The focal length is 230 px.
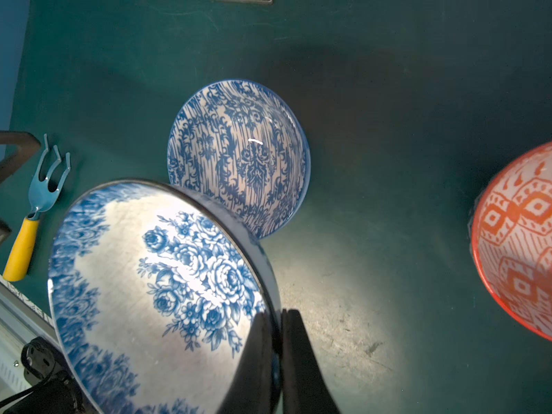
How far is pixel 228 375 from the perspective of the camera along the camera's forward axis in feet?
0.41

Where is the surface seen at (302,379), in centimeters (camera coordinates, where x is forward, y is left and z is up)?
(6.1, -0.7, -4.1)

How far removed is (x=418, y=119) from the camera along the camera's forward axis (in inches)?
8.18

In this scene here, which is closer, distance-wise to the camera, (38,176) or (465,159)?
(465,159)

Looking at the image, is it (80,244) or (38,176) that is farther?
(38,176)

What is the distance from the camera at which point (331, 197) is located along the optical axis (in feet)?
0.76

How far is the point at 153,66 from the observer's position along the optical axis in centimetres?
28.3

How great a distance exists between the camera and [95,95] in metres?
0.31

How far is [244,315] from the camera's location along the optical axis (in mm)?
128

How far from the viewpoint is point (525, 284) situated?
174 mm

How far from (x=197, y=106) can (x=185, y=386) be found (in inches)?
6.90

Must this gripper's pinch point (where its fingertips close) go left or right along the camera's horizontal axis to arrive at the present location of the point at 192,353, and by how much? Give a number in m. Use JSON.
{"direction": "left", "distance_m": 0.049}

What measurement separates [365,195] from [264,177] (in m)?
0.10

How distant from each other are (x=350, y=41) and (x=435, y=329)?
258 millimetres

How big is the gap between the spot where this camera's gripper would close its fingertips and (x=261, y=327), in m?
0.01

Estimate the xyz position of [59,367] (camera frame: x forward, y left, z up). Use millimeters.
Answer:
(340, 324, -224)

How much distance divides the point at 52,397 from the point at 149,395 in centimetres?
34.1

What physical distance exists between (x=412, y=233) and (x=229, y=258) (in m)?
0.17

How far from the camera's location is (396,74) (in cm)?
21.0

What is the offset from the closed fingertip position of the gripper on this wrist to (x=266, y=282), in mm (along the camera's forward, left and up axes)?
(-11, 5, 22)

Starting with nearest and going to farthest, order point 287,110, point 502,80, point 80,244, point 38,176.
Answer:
point 80,244
point 287,110
point 502,80
point 38,176

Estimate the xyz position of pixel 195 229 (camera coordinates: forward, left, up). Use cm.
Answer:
(13.0, 4.6, -1.2)

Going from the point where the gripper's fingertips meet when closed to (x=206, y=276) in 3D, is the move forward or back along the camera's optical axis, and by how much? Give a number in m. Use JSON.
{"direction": "forward", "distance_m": 0.041}

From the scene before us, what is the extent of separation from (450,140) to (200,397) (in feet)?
0.82

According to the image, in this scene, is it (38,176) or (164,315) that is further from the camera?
(38,176)

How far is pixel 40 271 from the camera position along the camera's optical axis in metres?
0.36

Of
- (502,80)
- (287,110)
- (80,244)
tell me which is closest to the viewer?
(80,244)
